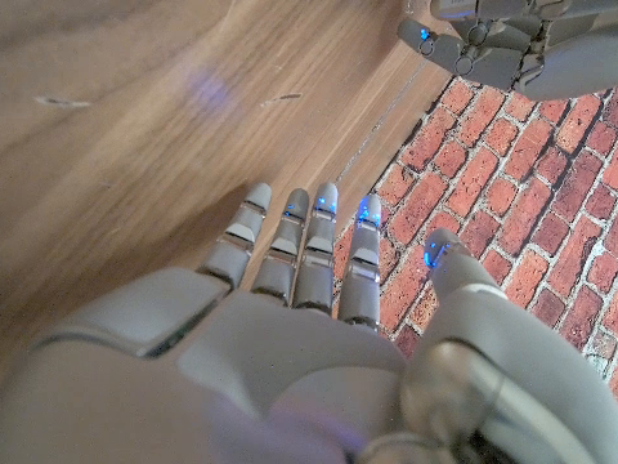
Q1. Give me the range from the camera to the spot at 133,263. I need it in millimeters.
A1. about 149 millimeters

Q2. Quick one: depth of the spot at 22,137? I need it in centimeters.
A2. about 8.6 centimeters

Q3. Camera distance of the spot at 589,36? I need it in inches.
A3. about 6.2 inches

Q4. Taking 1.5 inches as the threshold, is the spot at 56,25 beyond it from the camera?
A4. yes

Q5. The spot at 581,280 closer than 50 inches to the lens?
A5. yes

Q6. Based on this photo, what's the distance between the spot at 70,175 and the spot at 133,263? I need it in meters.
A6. about 0.057 meters

